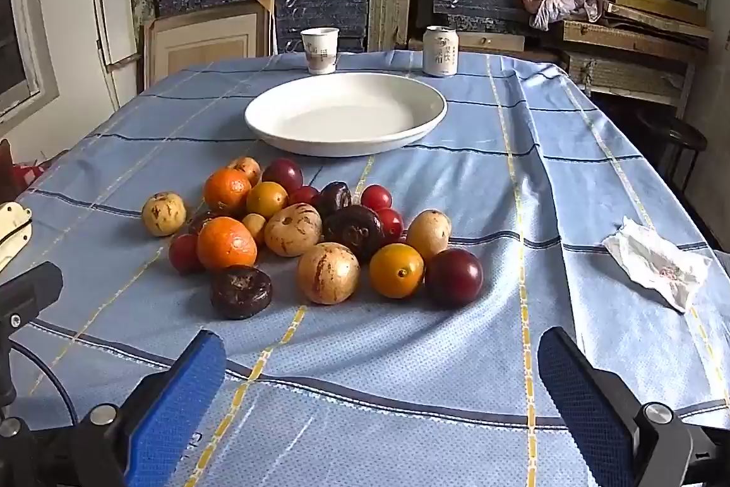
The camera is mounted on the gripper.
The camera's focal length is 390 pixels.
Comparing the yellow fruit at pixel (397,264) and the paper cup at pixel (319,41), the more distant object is the paper cup.
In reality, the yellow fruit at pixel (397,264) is 3.7 cm wide.
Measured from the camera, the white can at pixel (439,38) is 62.9 cm away.
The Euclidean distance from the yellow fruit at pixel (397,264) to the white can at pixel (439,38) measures 52.3 cm.
